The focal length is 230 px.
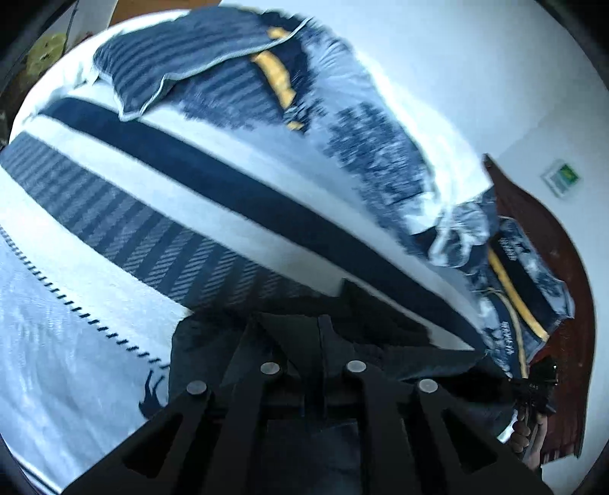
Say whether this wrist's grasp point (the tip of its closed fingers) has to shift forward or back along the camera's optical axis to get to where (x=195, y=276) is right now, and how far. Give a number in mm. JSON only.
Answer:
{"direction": "forward", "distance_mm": 125}

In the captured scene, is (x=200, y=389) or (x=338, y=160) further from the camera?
(x=338, y=160)

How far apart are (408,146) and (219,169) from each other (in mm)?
479

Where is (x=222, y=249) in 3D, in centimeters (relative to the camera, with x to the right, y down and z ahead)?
(-10.8, -1.6, 29.3)

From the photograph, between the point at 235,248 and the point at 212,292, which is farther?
the point at 235,248

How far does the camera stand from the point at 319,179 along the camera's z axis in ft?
1.62

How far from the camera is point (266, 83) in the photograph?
42.8 cm

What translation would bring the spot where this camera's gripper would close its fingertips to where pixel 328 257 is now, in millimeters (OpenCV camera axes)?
(39, -42, 262)

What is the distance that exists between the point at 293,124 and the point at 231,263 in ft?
1.54

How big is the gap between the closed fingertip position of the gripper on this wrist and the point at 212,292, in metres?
0.17

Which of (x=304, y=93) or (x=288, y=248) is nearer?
(x=288, y=248)

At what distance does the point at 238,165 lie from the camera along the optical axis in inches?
15.01

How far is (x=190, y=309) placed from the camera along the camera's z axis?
23.5 cm

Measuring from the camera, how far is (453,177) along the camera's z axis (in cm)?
59.3

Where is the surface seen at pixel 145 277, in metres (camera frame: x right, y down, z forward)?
(-0.180, 0.018, 0.220)

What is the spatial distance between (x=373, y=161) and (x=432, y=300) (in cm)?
39.6

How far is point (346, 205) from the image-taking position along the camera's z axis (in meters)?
0.51

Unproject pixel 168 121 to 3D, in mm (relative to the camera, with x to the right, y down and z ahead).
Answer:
(-268, -274, 338)

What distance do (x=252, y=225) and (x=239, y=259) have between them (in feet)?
0.21

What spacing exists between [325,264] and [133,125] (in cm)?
44.8

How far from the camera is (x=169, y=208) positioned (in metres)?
0.28

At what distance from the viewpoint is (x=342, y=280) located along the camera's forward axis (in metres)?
0.39

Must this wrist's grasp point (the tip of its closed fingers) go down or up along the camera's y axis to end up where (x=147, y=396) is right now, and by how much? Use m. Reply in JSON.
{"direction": "down", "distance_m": 0.097}

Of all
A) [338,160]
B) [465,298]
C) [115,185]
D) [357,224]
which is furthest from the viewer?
[465,298]

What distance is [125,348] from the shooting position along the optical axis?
0.17 m

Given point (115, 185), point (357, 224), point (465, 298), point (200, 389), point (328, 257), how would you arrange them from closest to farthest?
point (200, 389) < point (115, 185) < point (328, 257) < point (357, 224) < point (465, 298)

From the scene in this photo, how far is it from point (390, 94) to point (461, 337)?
29.28 inches
